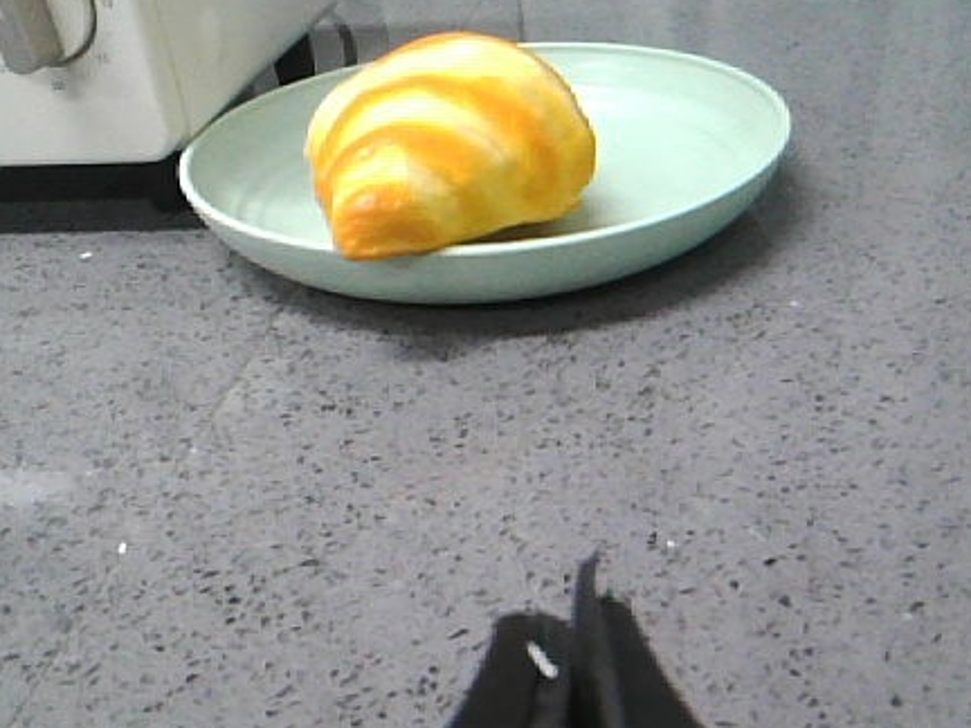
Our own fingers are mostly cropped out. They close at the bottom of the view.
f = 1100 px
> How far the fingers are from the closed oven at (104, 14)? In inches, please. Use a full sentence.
The closed oven at (104, 14) lies roughly 11.7in from the fingertips.
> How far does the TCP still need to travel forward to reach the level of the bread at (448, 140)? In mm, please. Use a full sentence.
The along-axis distance from the fingertips to the bread at (448, 140) works out to 188mm.
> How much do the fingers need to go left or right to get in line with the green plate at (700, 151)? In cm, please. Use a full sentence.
With respect to the gripper tips, the lateral displacement of the green plate at (700, 151) is 4.8cm to the right.
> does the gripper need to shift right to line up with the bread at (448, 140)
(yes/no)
no
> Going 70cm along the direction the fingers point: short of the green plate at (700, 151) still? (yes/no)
no
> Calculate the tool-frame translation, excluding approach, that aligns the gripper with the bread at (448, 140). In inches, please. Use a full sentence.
The sideways and vertical offset from the gripper's axis to the bread at (448, 140) is 1.2in to the left and 1.3in up.
